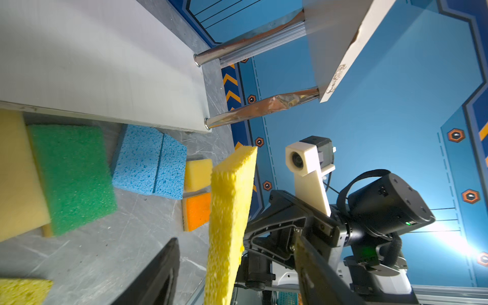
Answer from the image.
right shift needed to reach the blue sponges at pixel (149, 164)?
Nope
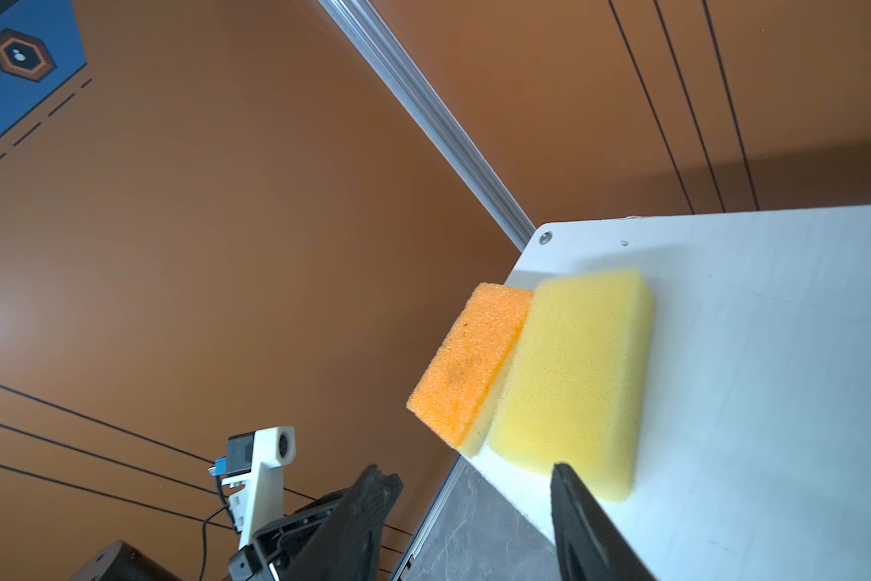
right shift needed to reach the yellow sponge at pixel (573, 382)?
Yep
